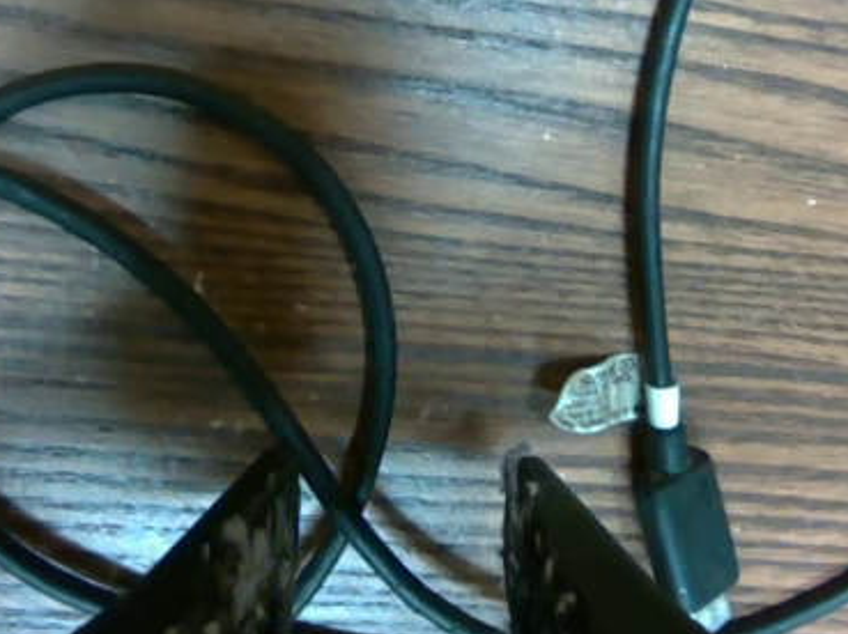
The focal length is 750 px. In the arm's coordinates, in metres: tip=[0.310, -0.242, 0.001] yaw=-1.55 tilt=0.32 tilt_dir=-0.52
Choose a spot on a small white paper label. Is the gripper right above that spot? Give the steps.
Small white paper label: at (598, 405)
Going straight down, the gripper lands at: (395, 458)
Gap right in the image ≈ 0.027 m
Gap up in the image ≈ 0.007 m
Image right, in the arm's axes = (cos(yaw), sin(yaw)) = (cos(-1.55), sin(-1.55)) = (0.021, -1.000)
Image up, in the arm's axes = (-sin(yaw), cos(yaw)) = (1.000, 0.021)
Move = gap right × image right + gap up × image up = 0.027 × (0.021, -1.000) + 0.007 × (1.000, 0.021) = (0.008, -0.027) m
Target = tip + move = (0.310, -0.242) + (0.008, -0.027) = (0.318, -0.269) m
Distance to move = √(0.008² + (-0.027)²) = 0.028 m
Lined up (within 0.02 m)? 0.028 ≥ 0.02, so no
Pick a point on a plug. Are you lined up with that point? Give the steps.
Plug: at (679, 497)
Going straight down, the gripper lands at: (395, 458)
Gap right in the image ≈ 0.038 m
Gap up in the image ≈ -0.005 m
Image right, in the arm's axes = (cos(yaw), sin(yaw)) = (cos(-1.55), sin(-1.55)) = (0.021, -1.000)
Image up, in the arm's axes = (-sin(yaw), cos(yaw)) = (1.000, 0.021)
Move = gap right × image right + gap up × image up = 0.038 × (0.021, -1.000) + (-0.005) × (1.000, 0.021) = (-0.004, -0.038) m
Target = tip + move = (0.310, -0.242) + (-0.004, -0.038) = (0.306, -0.280) m
Distance to move = √((-0.004)² + (-0.038)²) = 0.038 m
Lined up (within 0.02 m)? 0.038 ≥ 0.02, so no
